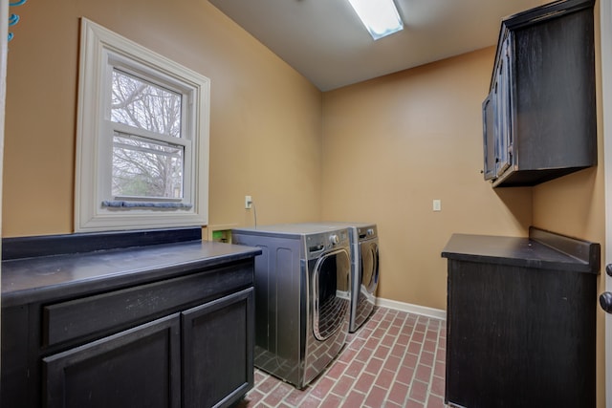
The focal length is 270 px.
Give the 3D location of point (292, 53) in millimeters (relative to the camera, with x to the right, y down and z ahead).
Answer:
(-140, -1511, 2691)

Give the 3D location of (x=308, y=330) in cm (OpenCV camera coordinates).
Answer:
(2, 81, 173)

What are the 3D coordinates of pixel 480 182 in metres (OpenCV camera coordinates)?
(1.68, -0.21, 2.58)

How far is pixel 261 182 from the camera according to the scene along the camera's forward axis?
255cm

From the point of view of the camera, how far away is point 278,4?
6.66ft

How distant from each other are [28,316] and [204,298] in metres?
0.60

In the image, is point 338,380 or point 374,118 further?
point 374,118

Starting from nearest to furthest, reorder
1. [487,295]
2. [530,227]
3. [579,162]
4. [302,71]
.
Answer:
[579,162]
[487,295]
[530,227]
[302,71]

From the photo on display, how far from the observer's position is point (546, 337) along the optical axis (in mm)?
1312

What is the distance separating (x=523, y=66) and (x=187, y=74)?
79.7 inches

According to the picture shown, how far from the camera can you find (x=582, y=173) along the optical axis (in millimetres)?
1327

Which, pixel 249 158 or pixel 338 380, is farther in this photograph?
pixel 249 158

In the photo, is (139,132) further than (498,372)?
Yes

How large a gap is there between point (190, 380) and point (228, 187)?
4.51 ft

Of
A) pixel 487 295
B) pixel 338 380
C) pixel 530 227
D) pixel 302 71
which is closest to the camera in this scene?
pixel 487 295

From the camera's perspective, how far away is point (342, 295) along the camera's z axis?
6.98ft

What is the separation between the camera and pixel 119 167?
1.60 meters

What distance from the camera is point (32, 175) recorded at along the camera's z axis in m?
1.27

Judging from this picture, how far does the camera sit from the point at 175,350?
1.17 metres

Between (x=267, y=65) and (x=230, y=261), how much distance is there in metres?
2.07

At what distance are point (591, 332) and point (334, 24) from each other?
2.56 meters

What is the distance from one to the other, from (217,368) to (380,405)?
97cm

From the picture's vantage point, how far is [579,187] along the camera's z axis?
1.37 meters
